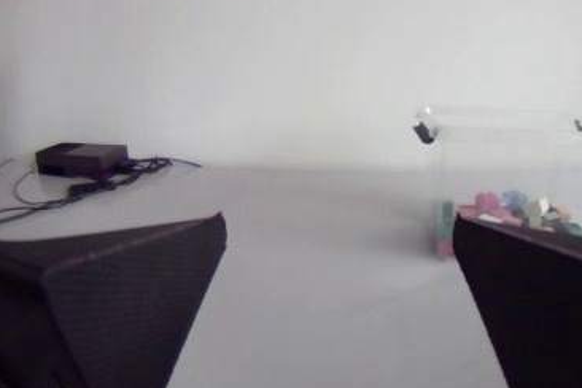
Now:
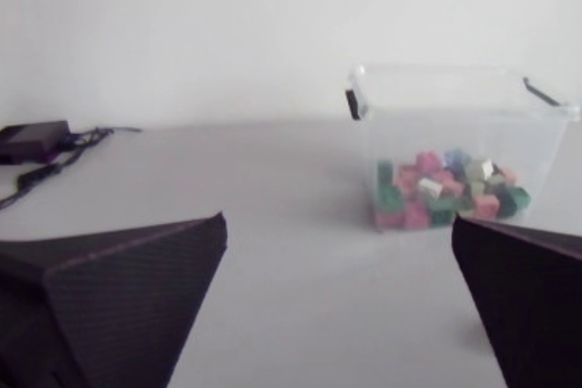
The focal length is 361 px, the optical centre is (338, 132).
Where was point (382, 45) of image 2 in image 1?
[440, 100]
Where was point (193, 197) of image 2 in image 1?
[252, 223]
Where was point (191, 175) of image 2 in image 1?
[251, 205]
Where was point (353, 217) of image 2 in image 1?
[414, 247]
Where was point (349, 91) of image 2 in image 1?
[416, 126]
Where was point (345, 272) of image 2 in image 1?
[407, 294]
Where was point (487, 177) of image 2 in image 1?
[543, 213]
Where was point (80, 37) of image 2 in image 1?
[149, 68]
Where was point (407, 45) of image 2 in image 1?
[464, 101]
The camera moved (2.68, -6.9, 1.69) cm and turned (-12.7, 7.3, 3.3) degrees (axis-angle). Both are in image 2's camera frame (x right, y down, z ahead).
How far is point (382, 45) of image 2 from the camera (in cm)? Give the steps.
In image 1: (440, 100)
Lens distortion: small
With the camera's turn undone = (440, 100) rotated by (12.7, -7.3, -3.3) degrees = (391, 14)
Shift in y = 14 - 45 = -31 px
Pixels from centre = 14 - 132 = -118 px
Depth = (focal length * move down - pixels from centre * move ahead) / shift = (361 * (-6.9) - (-118) * 1.69) / (-31) = (-2490.9 - (-199.42)) / (-31) = -2291.48 / (-31) = 73.9 cm
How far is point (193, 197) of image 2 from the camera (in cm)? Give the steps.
In image 1: (252, 223)
Lens distortion: too large to triangulate
Depth: about 51.7 cm
